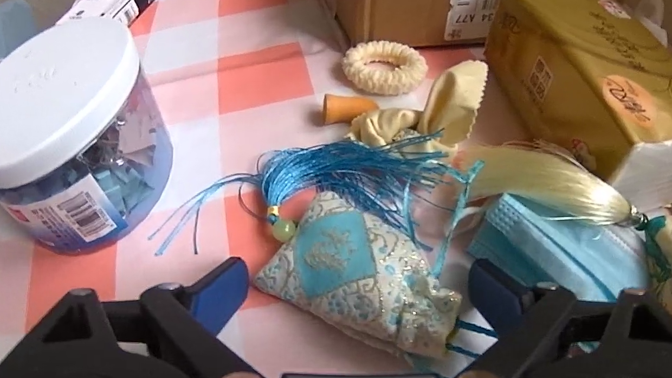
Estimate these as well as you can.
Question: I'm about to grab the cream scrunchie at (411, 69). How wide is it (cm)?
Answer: 4.9 centimetres, roughly.

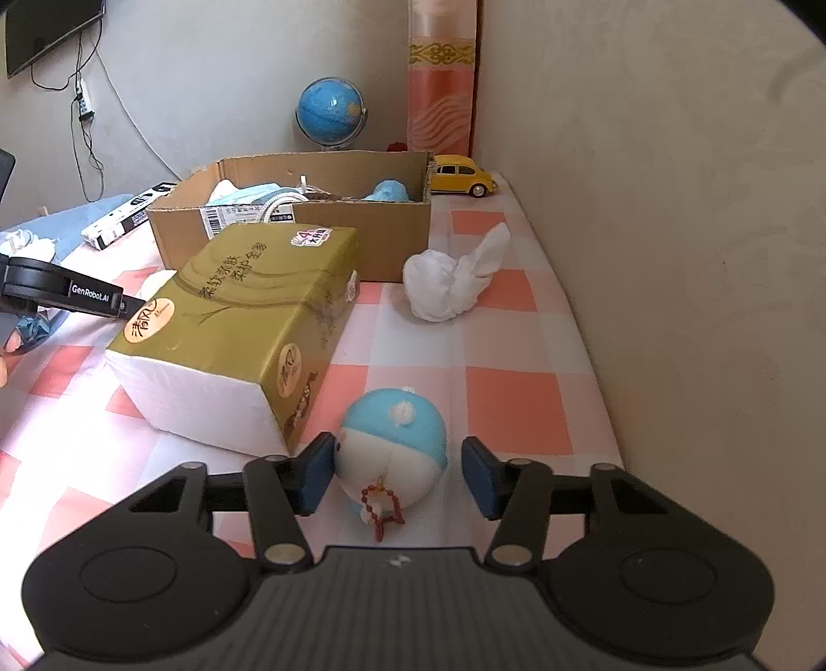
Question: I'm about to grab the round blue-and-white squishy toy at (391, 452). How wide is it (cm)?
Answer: 4.3 centimetres, roughly.

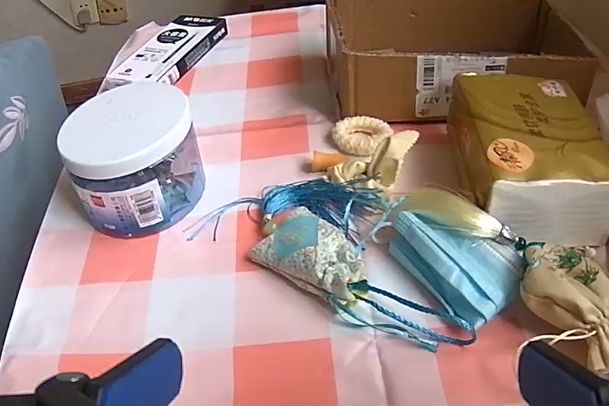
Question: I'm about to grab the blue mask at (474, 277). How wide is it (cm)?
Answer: 4.4 centimetres, roughly.

